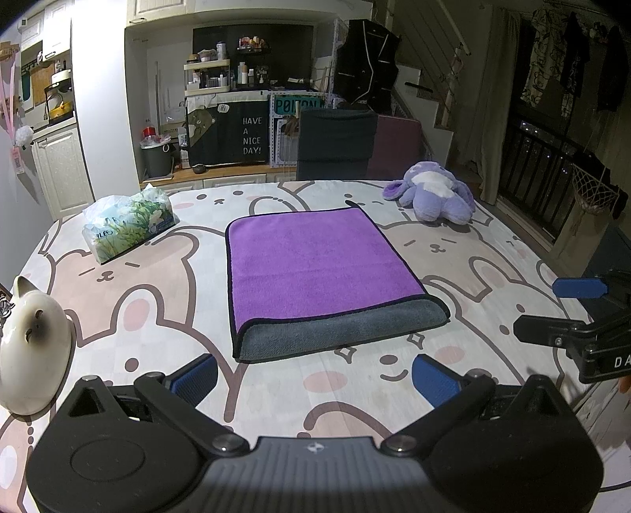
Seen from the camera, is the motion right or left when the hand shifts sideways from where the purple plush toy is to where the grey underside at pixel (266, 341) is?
left

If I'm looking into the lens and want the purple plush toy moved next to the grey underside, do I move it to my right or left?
right

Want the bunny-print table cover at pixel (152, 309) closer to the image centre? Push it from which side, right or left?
left

